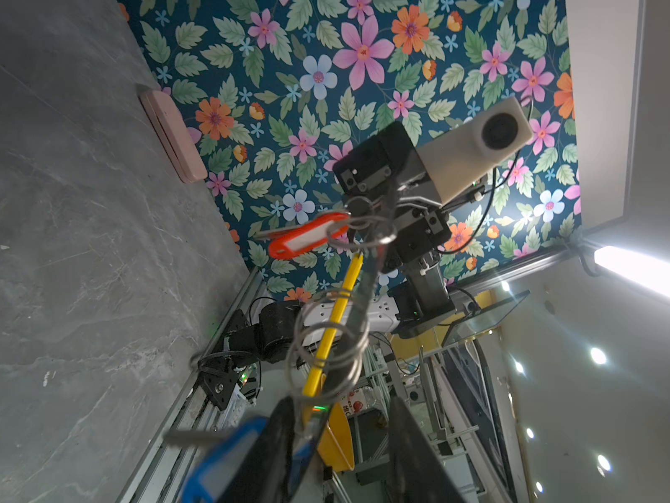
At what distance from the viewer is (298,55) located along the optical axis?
2.180ft

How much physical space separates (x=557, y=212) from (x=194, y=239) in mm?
952

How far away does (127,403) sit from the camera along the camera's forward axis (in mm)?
312

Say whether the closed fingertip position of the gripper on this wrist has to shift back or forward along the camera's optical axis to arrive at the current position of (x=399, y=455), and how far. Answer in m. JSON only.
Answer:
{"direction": "back", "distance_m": 0.019}

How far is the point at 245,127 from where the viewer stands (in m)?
0.707

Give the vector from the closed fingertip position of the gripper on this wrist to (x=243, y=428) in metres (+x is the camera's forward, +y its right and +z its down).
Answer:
(0.001, -0.033, 0.003)

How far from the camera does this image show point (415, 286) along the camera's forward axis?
1.556ft

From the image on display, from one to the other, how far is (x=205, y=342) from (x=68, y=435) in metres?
0.226

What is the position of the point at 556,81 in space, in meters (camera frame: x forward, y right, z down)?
(0.691, 0.557, -0.398)

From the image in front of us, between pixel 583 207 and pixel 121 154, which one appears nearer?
pixel 121 154

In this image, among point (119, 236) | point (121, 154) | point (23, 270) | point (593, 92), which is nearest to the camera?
point (23, 270)

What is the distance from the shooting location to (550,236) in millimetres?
815

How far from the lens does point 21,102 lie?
12.38 inches

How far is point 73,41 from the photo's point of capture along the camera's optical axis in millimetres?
423

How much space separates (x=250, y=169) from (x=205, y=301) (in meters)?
0.359

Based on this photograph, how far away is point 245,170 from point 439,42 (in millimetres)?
554

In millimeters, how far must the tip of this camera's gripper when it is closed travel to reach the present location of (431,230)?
177

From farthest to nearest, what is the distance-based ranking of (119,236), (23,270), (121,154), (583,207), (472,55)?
(583,207) → (472,55) → (121,154) → (119,236) → (23,270)

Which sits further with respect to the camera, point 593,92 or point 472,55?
point 593,92

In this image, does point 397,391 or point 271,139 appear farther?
point 397,391

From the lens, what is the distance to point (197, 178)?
23.05 inches

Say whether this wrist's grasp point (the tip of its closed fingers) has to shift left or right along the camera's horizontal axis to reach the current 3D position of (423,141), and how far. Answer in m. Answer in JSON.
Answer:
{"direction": "right", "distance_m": 0.229}

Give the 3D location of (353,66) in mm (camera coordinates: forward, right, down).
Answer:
(673, 44, -413)

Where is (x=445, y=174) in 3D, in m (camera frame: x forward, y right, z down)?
(0.224, 0.089, -0.058)

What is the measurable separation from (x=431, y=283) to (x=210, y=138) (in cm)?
61.4

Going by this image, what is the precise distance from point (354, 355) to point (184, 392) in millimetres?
402

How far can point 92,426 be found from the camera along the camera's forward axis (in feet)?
0.890
